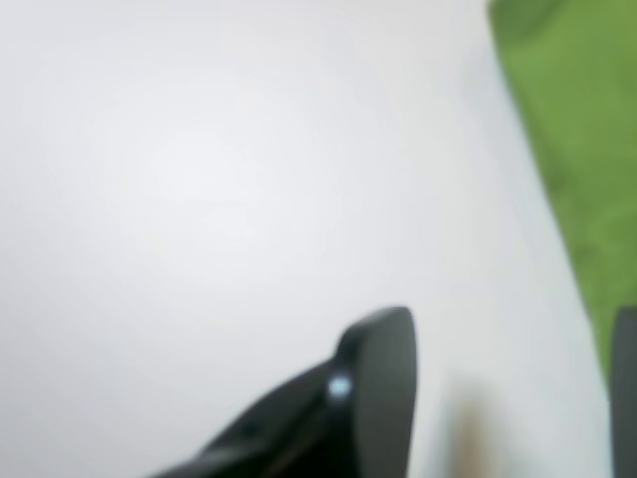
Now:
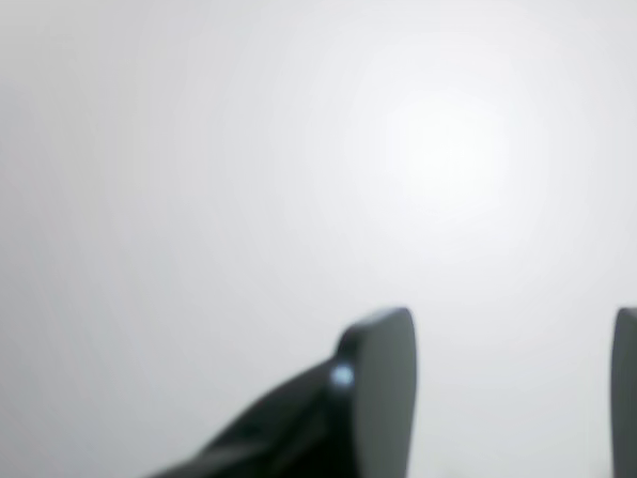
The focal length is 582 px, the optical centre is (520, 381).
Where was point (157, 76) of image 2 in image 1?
out of view
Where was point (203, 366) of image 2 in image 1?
out of view
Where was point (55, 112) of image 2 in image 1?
out of view
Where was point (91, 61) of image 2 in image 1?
out of view
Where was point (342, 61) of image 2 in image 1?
out of view
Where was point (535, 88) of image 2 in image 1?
out of view
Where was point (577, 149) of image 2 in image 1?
out of view
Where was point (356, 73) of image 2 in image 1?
out of view
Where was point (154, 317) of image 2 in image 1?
out of view
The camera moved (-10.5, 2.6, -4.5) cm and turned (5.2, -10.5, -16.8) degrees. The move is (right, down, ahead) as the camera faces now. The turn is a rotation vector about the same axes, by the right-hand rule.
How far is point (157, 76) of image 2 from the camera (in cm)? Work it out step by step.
Match in image 1: out of view, so can't triangulate
Estimated depth ~ 20.3 cm
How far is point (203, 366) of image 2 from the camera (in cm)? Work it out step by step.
Match in image 1: out of view, so can't triangulate
Estimated depth ~ 19.5 cm
